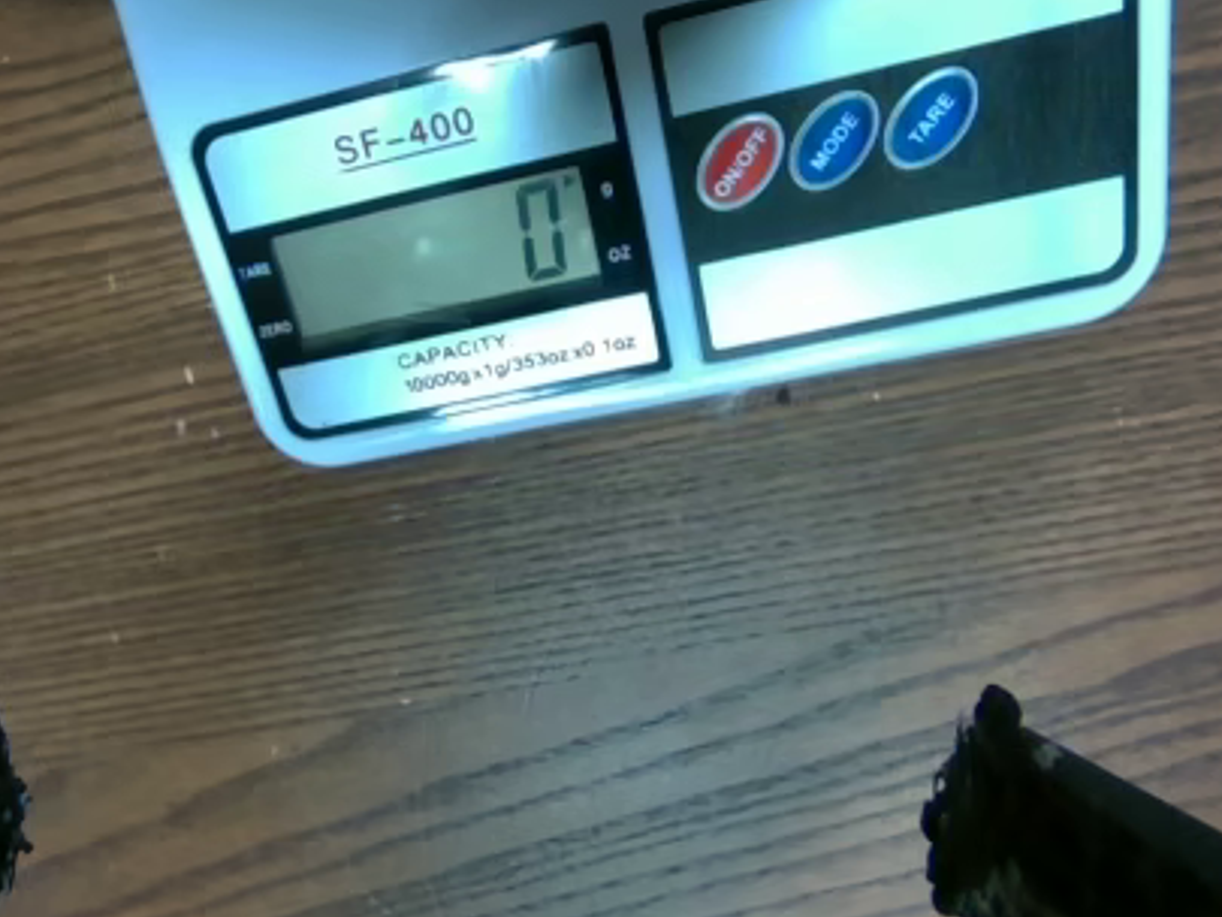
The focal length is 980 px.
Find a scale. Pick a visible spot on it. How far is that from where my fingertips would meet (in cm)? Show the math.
Where the fingertips would meet: pixel (490, 768), depth: about 9.5 cm
Scale: pixel (677, 209), depth: about 15.6 cm
Forward = object depth - fingertip depth = 15.6 - 9.5 = 6.1 cm
Right of the fingertips: about 2.9 cm
Down from the fingertips: about -6.7 cm
Total distance = sqrt(forward^2 + right^2 + down^2) = sqrt(6.1^2 + 2.9^2 + (-6.7)^2) = 9.5 cm
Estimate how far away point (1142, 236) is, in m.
0.151
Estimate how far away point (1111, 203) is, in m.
0.150
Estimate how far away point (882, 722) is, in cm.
19.7
